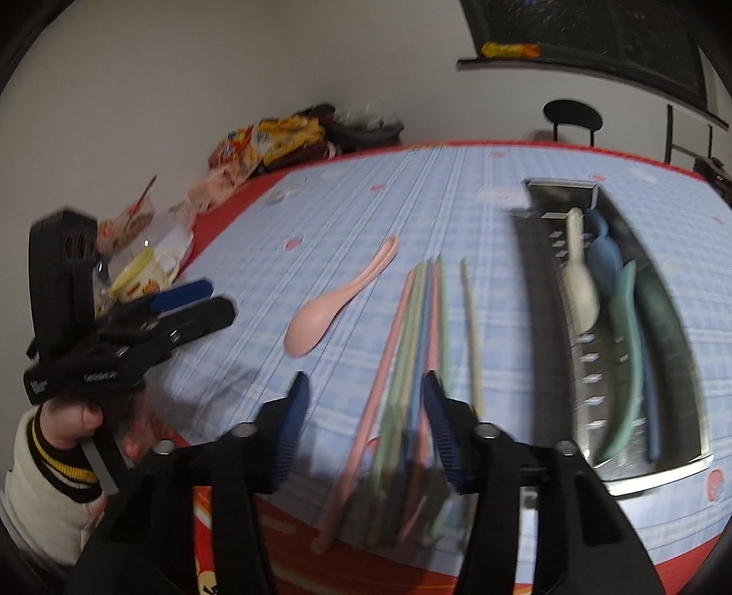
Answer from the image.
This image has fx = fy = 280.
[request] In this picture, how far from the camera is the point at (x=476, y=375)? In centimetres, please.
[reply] 16.2 cm.
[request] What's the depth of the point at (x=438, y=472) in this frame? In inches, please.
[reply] 5.1 in.
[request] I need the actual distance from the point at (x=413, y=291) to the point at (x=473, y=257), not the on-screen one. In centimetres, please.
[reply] 6.8 cm.
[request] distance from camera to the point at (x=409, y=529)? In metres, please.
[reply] 0.112 m.
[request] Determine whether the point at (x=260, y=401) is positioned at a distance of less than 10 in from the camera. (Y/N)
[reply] Y.
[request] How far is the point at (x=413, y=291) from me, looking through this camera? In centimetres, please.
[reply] 23.1 cm.
